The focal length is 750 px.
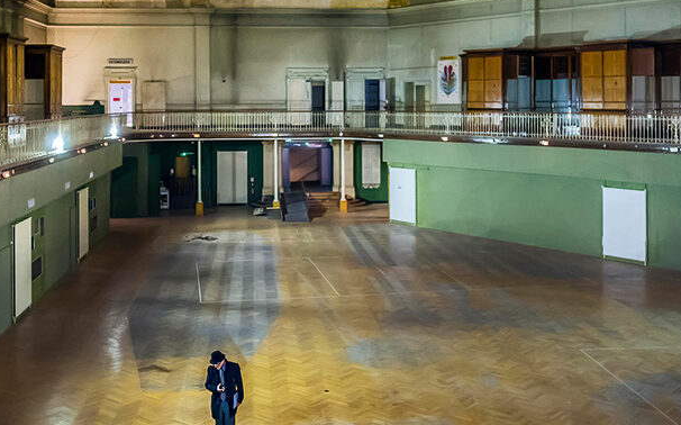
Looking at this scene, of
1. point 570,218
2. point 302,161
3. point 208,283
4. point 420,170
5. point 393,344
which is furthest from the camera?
point 302,161

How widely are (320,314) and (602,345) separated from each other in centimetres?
559

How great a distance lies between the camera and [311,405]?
1120 centimetres

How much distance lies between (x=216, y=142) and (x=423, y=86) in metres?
9.17

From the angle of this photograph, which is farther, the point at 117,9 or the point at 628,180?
the point at 117,9

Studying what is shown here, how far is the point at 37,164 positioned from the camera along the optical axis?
1555 centimetres

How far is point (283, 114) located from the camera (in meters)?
31.3

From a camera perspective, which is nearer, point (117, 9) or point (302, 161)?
point (117, 9)

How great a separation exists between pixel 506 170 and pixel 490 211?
2455 millimetres

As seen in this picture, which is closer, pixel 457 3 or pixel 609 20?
pixel 609 20

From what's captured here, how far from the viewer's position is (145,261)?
21644 mm

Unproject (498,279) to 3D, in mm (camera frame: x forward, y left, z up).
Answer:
(19573, -4031, -1701)

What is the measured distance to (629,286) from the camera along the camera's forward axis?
18857 mm

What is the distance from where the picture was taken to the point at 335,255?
73.8 ft

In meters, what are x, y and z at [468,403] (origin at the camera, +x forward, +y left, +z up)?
(11.37, -1.88, -2.81)

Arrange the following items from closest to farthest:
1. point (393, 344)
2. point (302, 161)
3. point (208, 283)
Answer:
point (393, 344), point (208, 283), point (302, 161)

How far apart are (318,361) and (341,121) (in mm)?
19685

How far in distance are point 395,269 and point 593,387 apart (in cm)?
906

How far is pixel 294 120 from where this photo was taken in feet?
103

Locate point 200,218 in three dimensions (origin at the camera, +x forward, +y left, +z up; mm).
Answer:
(29752, 5574, -244)

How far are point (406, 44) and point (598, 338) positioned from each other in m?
19.2

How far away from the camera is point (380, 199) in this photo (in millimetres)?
33157

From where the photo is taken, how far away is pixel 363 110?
3204 cm
